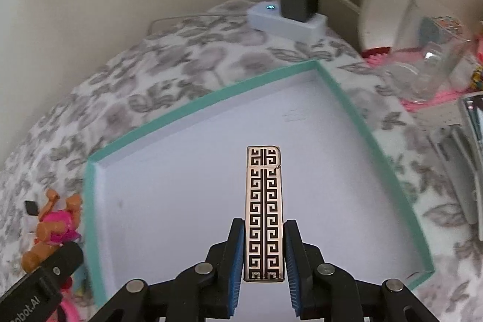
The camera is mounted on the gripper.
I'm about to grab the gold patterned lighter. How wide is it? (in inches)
0.7 inches
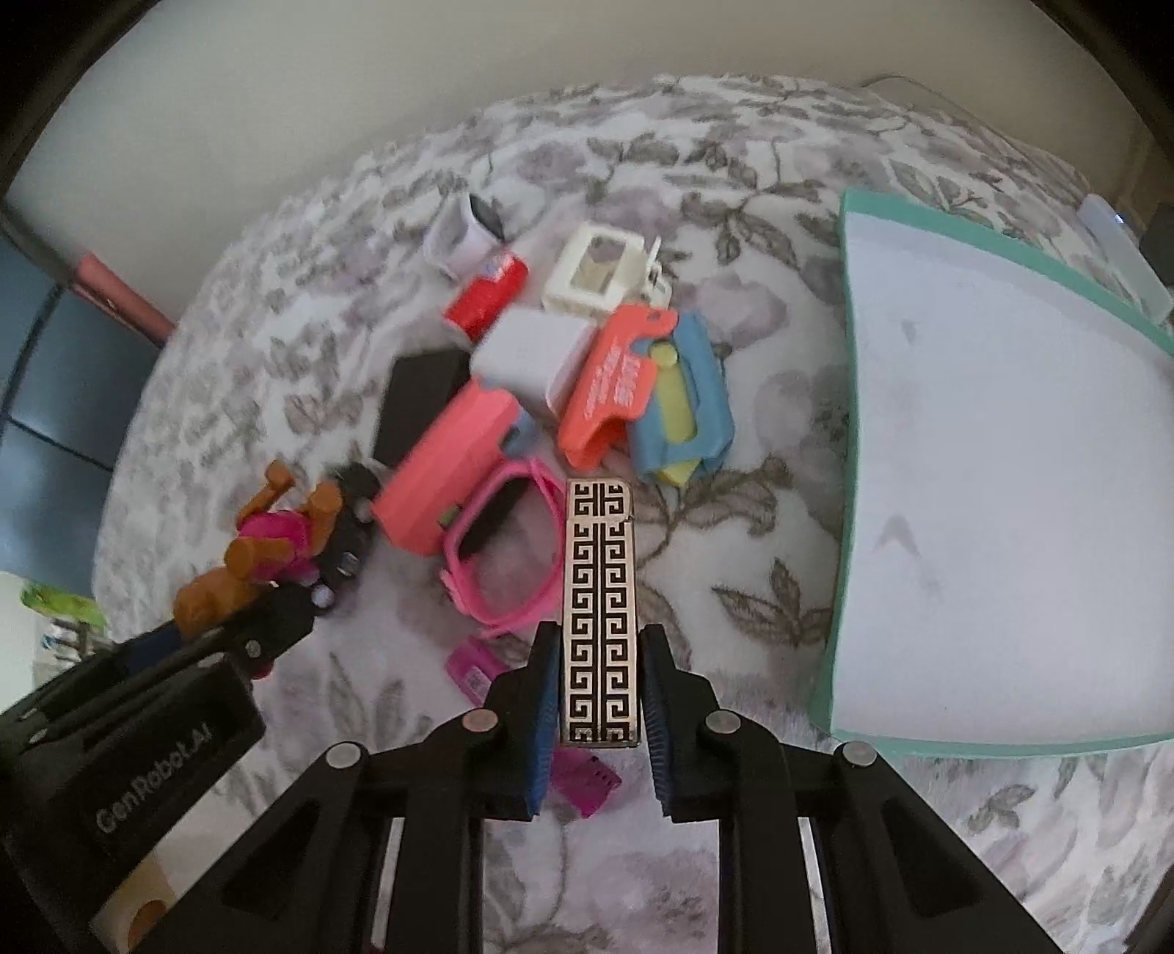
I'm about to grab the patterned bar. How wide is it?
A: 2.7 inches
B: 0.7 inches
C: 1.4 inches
B
